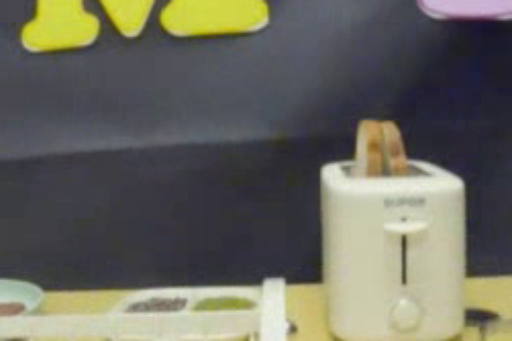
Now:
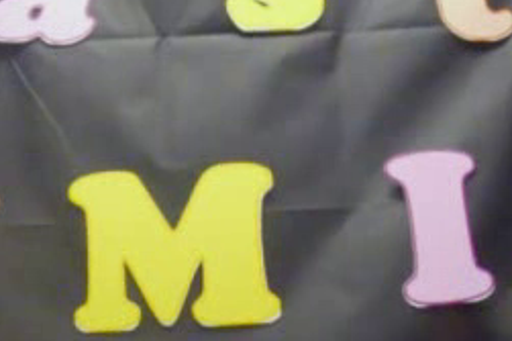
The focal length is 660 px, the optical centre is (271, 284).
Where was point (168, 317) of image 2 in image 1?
[132, 27]
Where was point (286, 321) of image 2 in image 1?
[275, 30]
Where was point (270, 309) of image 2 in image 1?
[255, 15]
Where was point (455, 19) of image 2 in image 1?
out of view
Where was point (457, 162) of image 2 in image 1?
out of view
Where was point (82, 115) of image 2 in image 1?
out of view
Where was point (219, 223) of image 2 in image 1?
out of view
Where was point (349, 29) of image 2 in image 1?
out of view
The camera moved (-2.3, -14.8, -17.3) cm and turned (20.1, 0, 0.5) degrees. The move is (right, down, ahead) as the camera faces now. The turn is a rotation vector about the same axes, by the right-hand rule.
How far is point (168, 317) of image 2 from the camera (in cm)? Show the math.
In image 1: (132, 27)
Lens distortion: too large to triangulate
Depth by eye: about 109.3 cm
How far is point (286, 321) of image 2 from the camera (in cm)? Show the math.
In image 1: (275, 30)
Lens distortion: too large to triangulate
Depth by eye: about 109.2 cm
